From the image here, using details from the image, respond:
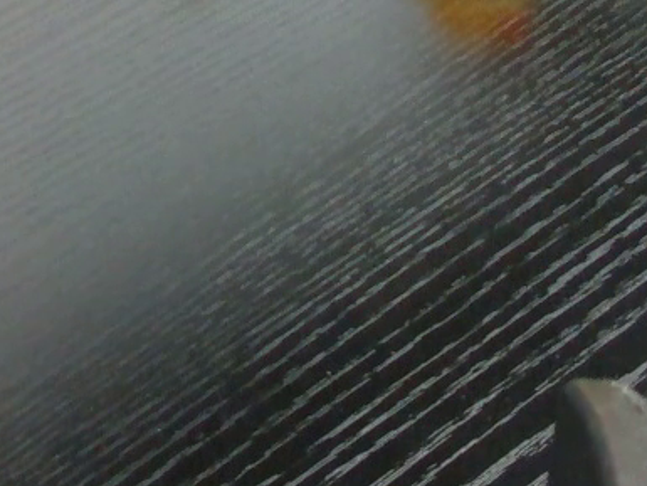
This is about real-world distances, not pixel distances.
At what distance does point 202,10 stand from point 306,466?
122 millimetres

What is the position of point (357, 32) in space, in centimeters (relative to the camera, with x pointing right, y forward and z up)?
(0.9, 26.9, 5.6)

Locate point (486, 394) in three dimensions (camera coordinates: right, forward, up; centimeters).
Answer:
(3.6, 23.6, -3.4)

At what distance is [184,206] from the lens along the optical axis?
0.814 feet

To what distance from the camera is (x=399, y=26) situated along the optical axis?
0.270 m

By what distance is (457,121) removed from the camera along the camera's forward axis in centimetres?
26.1

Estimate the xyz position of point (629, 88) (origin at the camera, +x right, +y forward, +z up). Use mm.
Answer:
(77, 267, 40)

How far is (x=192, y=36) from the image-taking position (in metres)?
0.266

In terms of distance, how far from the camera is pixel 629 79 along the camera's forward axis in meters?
0.268

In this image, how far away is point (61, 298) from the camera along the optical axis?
0.238 m

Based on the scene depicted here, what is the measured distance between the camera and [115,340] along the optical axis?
235mm

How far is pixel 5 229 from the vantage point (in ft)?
0.799

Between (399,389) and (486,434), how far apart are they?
0.069 ft

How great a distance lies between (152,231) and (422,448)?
0.264 ft

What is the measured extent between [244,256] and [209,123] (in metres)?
0.037

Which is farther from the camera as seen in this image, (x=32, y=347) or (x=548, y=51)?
(x=548, y=51)

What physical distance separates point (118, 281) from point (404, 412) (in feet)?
0.238

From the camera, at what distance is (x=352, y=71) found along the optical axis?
26.4 cm

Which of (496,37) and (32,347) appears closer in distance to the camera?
(32,347)

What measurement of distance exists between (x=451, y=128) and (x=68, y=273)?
101 millimetres
